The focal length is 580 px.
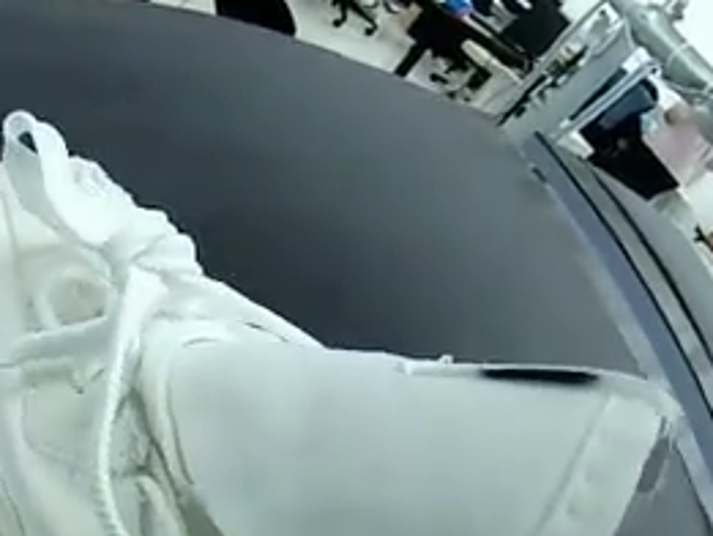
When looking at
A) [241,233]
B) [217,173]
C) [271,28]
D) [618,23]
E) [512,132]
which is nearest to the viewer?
[241,233]

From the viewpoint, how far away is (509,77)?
2371 millimetres

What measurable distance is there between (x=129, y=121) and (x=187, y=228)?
0.326 ft

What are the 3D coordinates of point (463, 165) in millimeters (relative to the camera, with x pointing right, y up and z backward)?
(127, 123, -668)

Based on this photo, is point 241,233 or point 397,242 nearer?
point 241,233

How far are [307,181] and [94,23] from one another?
228mm

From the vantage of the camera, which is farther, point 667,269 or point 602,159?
point 602,159

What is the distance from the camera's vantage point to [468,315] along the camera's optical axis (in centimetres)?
43.3

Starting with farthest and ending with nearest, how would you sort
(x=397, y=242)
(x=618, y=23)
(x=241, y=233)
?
(x=618, y=23)
(x=397, y=242)
(x=241, y=233)

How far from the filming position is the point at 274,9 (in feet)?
5.016

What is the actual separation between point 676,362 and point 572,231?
1.049 ft

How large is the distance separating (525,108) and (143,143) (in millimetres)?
1921

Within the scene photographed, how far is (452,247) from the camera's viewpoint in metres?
0.492

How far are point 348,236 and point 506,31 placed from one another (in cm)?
202.1

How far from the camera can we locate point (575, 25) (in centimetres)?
178.6

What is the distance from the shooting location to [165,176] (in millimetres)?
328

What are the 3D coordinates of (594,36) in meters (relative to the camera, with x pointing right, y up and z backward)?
(0.867, 0.851, -1.813)

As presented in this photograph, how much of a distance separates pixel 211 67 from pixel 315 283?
24.2 centimetres

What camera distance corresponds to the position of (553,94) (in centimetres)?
196.0

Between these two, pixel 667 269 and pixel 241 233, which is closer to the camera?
pixel 241 233

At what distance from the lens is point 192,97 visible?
1.356ft

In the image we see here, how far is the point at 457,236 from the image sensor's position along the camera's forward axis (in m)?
0.517

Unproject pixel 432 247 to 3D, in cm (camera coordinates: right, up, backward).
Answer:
(6.2, 1.8, -47.0)
